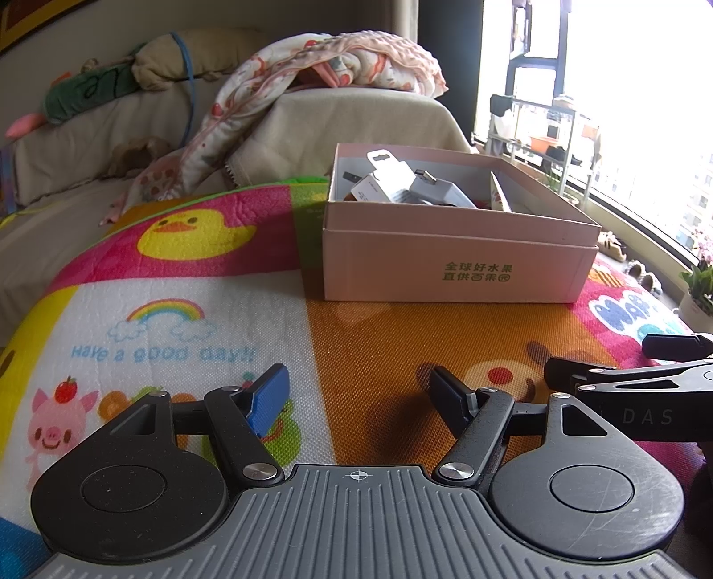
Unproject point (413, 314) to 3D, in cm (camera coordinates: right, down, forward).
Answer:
(3.6, 1.3, 20.9)

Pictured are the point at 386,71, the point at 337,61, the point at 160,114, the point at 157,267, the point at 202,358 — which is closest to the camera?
the point at 202,358

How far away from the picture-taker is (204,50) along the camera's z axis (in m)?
0.723

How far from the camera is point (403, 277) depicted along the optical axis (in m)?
0.206

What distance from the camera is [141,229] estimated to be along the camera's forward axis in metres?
0.296

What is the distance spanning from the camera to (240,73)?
1.390 feet

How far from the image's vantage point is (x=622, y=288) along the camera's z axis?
0.245 m

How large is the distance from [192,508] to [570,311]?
0.258m

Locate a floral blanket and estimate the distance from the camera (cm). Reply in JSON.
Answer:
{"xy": [339, 58], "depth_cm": 38.9}

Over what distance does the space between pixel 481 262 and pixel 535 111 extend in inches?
102.12

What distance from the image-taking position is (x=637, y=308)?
0.220 meters

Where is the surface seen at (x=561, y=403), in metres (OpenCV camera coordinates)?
(0.059, 0.032, 0.080)

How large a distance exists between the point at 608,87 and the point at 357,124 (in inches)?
92.19

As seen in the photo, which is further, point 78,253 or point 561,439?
point 78,253

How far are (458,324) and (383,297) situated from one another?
2.00 inches

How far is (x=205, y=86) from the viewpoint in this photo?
786 millimetres

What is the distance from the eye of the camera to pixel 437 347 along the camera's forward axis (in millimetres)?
186

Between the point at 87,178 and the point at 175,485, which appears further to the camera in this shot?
the point at 87,178
